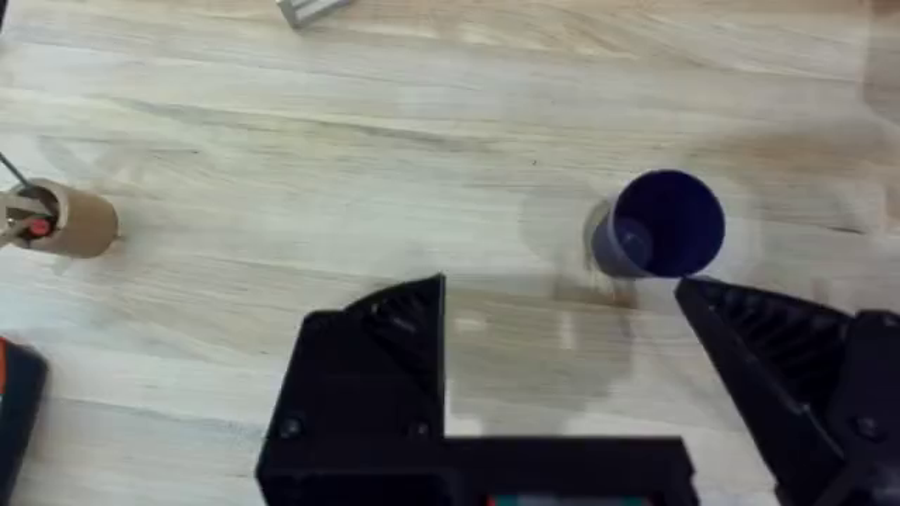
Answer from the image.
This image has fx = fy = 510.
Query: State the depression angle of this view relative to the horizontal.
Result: 81 deg.
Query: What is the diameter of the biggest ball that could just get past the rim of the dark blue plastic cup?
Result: 0.07 meters.
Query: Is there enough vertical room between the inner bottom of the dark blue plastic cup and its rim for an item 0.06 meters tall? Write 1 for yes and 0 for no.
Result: 1
